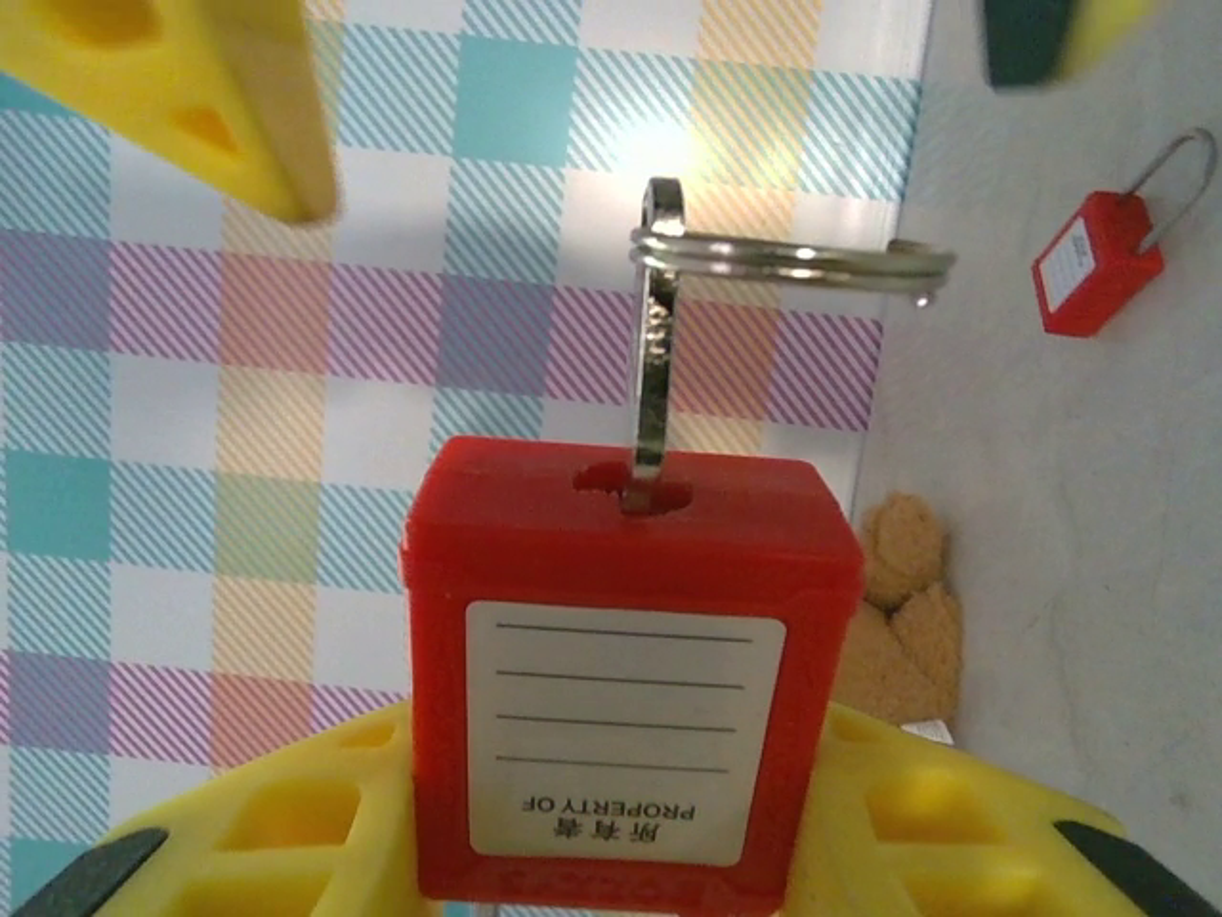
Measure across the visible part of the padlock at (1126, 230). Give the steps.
Real size ≈ 3.7 cm
Edges: (1088, 199), (1164, 261)
Apparent size = √((1164 − 1088)² + (261 − 199)²) = 98 px
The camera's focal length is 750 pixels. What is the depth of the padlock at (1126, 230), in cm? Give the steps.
Depth = focal length × real size / apparent size = 750 × 3.7 / 98 = 28.3 cm
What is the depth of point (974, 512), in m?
0.400
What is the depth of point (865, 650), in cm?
39.9
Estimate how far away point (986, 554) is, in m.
0.382
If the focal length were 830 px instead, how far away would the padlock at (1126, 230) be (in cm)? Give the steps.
Depth = focal length × real size / apparent size = 830 × 3.7 / 98 = 31.3 cm
